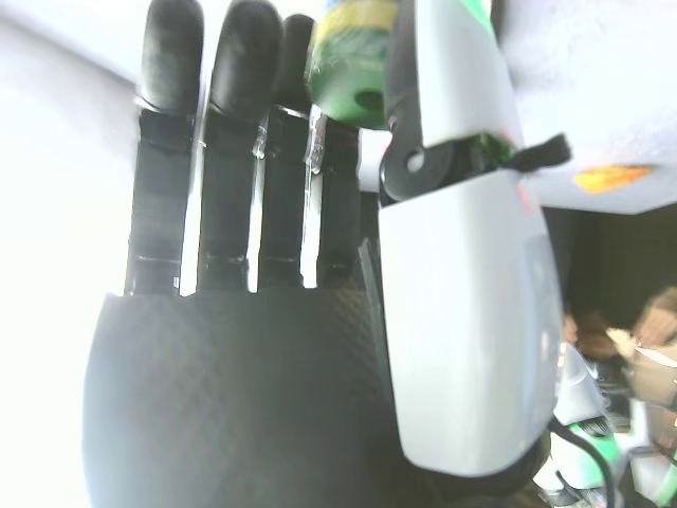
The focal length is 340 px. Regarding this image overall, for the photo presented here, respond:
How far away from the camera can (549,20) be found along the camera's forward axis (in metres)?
0.158

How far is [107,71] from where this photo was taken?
1.009 feet

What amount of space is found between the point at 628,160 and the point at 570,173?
7.1cm

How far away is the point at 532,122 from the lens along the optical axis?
0.905ft

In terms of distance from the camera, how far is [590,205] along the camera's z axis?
556 mm

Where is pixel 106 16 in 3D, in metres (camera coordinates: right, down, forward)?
(-0.159, -0.167, 0.215)

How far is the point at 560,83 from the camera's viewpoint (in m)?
0.211

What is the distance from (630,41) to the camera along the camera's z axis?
16.3 cm

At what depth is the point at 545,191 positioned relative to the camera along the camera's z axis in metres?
0.508

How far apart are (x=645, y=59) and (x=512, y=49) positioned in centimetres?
7.2

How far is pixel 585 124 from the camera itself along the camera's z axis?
0.265 m

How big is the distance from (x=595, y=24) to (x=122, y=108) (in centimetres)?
39.6

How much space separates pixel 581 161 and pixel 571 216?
55.7cm

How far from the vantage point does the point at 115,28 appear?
0.229m

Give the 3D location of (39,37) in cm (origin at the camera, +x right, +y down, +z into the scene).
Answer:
(-24.2, -18.2, 25.3)

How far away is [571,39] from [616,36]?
0.79 inches

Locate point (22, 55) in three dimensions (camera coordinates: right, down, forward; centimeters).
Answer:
(-25.3, -16.5, 25.0)
